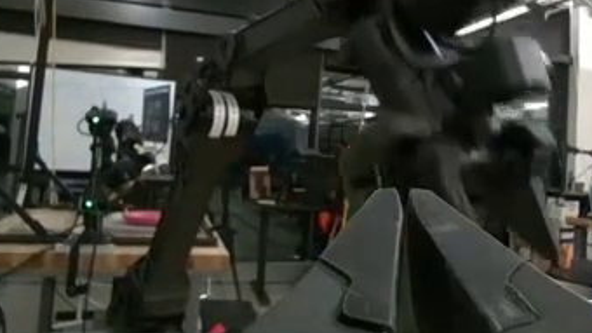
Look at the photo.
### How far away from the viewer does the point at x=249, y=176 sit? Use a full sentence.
Along the camera's viewing axis, the point at x=249, y=176 is 5.55 m out.

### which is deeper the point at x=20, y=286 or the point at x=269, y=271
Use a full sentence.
Between the point at x=20, y=286 and the point at x=269, y=271, the object deeper in the scene is the point at x=269, y=271.

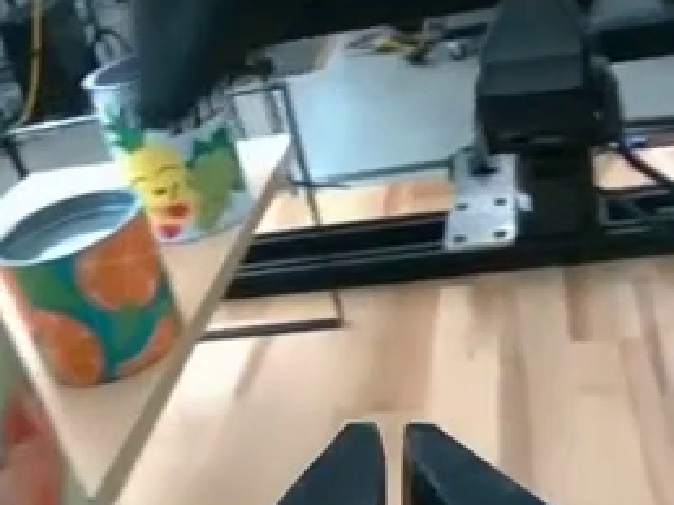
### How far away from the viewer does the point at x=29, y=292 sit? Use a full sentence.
Along the camera's viewing axis, the point at x=29, y=292 is 0.31 m out.

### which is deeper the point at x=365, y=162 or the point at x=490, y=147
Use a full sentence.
Between the point at x=365, y=162 and the point at x=490, y=147, the object deeper in the scene is the point at x=365, y=162.

